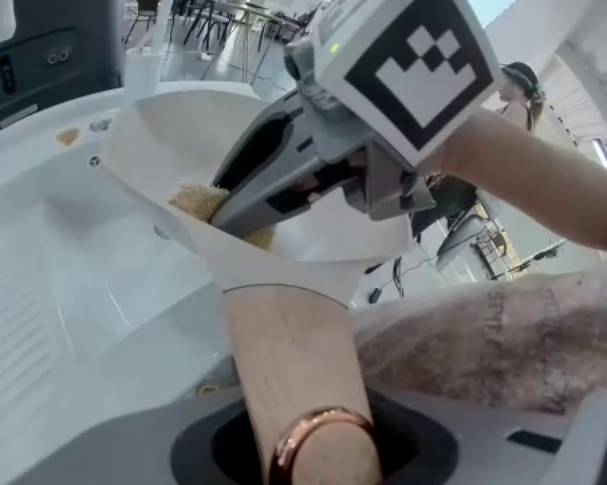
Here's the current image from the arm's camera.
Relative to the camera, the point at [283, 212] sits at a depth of 12.5cm.
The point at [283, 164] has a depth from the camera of 10.9cm.
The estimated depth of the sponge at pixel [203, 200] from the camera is 14.1cm.
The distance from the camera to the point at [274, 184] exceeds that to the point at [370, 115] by 3.8cm.
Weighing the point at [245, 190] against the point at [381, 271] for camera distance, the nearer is the point at [245, 190].
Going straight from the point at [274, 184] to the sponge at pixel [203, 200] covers 6.5cm.
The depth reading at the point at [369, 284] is 147.7cm.
